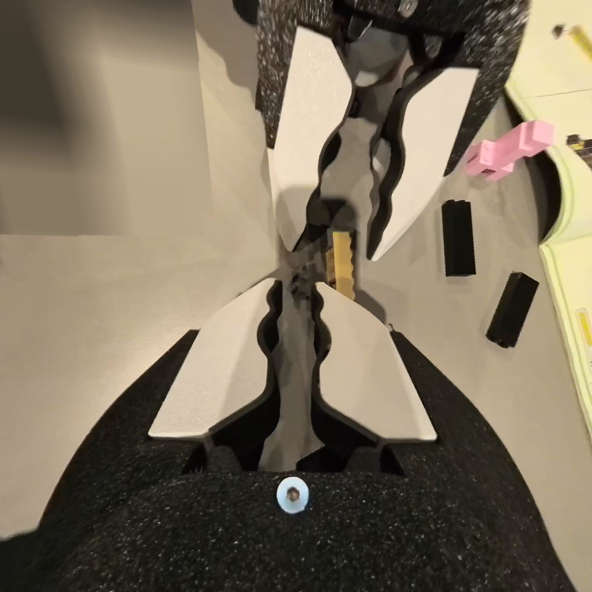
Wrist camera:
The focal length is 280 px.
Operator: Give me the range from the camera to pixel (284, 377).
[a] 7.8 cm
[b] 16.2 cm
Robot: b
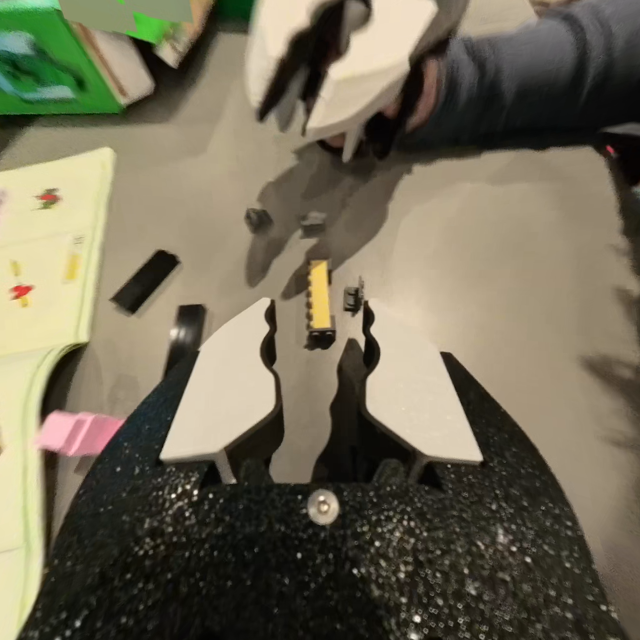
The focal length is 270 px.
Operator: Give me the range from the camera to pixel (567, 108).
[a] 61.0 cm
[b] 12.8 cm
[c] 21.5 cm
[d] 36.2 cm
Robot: c
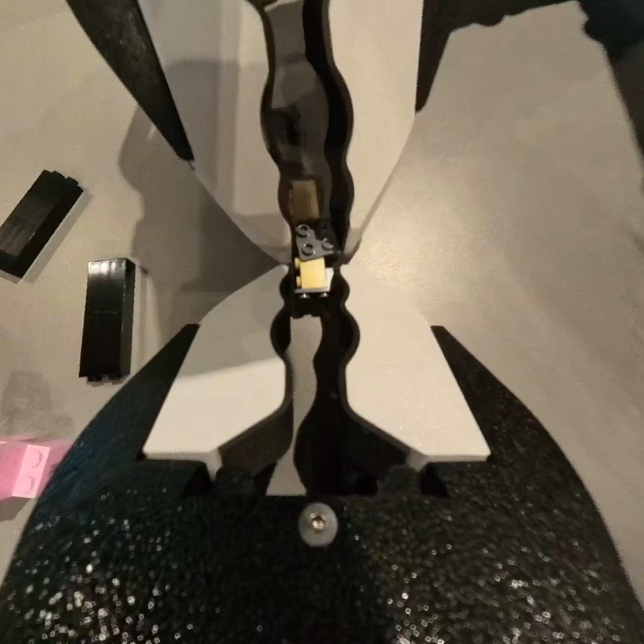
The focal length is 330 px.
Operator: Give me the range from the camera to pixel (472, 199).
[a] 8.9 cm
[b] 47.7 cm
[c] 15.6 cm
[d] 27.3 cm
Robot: c
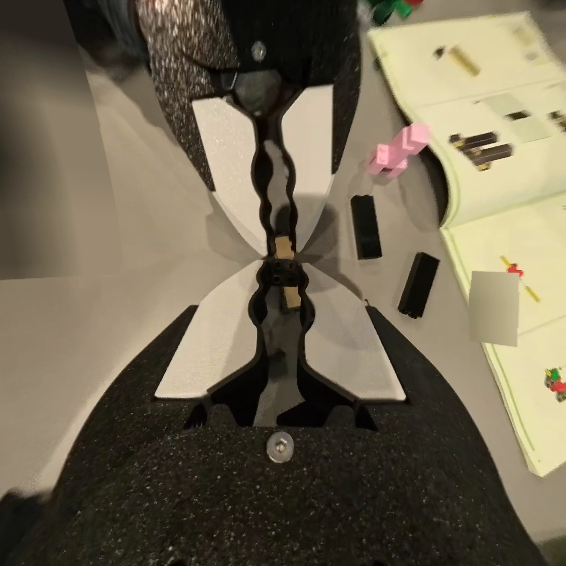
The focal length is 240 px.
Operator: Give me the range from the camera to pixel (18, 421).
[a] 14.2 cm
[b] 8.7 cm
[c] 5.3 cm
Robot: a
